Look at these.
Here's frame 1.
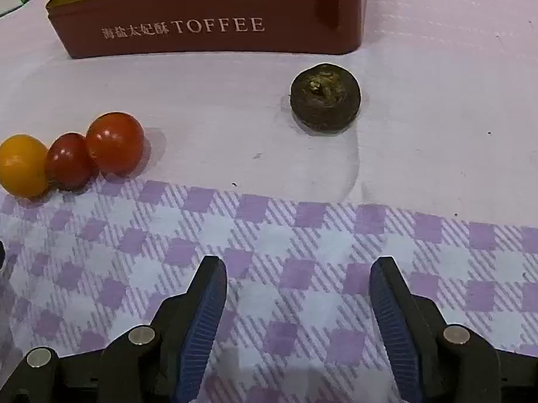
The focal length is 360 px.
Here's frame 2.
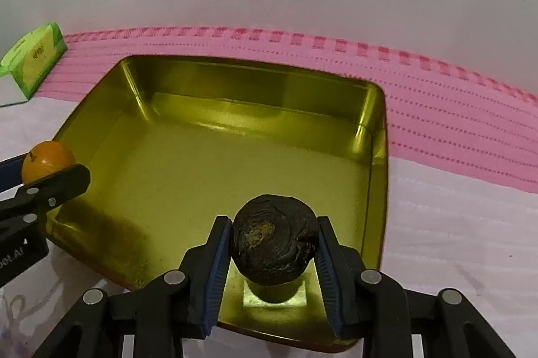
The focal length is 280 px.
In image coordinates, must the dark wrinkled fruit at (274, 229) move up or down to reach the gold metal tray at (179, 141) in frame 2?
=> up
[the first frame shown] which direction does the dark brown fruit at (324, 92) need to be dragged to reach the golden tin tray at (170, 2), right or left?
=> left
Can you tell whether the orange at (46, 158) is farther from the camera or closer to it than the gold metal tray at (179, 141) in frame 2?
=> closer
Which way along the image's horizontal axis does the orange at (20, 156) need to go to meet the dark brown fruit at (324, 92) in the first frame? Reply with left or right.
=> right
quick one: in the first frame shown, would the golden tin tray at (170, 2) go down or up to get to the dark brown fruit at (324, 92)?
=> down
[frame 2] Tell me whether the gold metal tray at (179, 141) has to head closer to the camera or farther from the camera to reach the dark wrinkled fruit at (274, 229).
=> closer
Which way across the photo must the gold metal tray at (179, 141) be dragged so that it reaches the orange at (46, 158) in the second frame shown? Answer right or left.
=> left
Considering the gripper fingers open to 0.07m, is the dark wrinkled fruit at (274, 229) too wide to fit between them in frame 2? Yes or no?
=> no
